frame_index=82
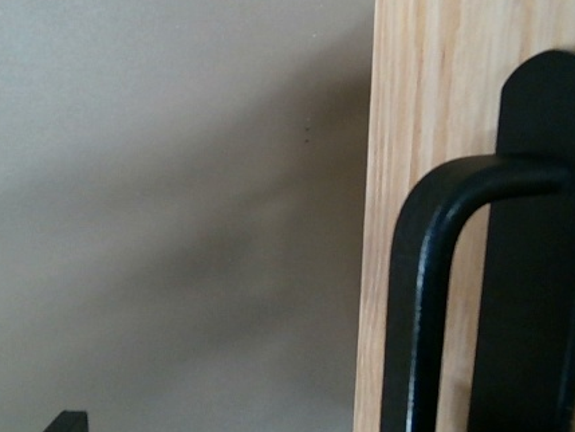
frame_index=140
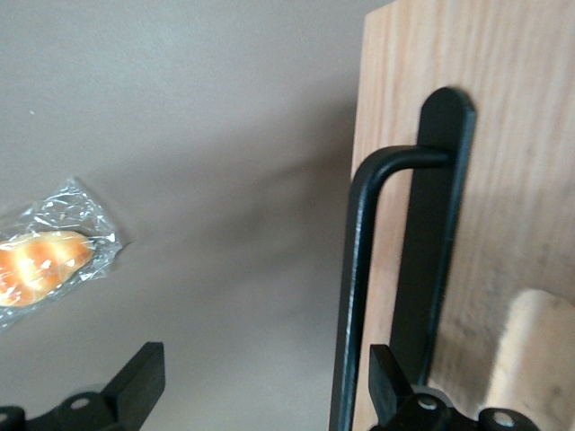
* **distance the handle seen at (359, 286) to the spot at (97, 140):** 11 inches.
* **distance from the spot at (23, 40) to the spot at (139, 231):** 7 inches.
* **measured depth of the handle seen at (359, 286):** 5 inches.
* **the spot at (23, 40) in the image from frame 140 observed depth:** 11 inches.
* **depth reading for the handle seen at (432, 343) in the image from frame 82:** 4 inches.
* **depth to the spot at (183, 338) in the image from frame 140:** 15 inches.
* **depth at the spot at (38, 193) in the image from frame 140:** 12 inches.
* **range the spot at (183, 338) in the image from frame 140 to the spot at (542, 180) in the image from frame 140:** 15 inches.
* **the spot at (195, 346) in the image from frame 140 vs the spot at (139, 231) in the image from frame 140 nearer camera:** The spot at (139, 231) in the image from frame 140.
